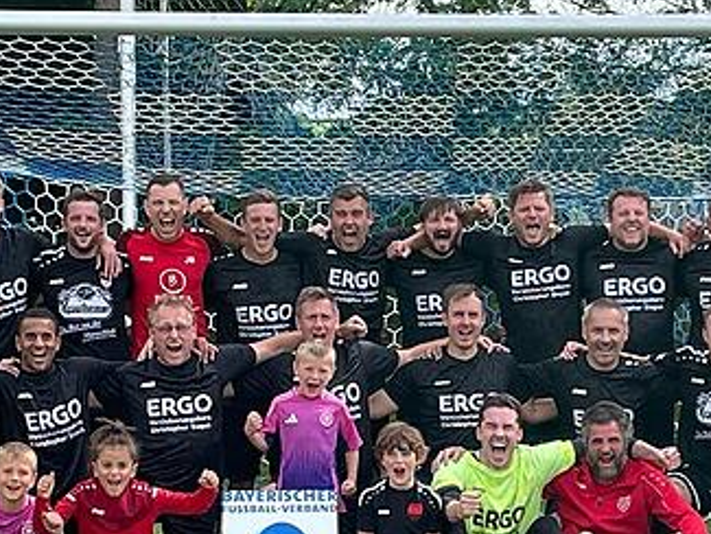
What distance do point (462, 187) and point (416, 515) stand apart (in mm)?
3794

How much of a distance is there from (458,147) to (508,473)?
2.73 m

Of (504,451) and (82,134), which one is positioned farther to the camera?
(82,134)

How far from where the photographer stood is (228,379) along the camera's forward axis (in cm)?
726

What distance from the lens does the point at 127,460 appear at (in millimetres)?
6608

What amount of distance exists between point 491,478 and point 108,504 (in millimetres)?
1545

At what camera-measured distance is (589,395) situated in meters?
7.30

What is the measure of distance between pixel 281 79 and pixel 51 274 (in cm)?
150

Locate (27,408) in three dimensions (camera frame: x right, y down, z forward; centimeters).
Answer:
(-136, 59, 715)

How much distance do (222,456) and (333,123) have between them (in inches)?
88.1

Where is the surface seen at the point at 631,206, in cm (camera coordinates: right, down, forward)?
(126, -28, 773)

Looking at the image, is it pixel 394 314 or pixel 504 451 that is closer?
pixel 504 451

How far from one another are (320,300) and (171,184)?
1146mm

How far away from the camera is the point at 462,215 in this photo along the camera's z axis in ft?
26.7

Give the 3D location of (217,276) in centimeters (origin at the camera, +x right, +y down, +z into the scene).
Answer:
(-63, 5, 780)

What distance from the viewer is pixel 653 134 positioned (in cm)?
887

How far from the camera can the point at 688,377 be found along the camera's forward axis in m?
7.32

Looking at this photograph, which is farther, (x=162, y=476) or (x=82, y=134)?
(x=82, y=134)

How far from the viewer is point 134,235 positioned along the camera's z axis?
799 centimetres

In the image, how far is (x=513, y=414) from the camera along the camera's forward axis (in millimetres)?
6854

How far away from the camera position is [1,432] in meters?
7.28
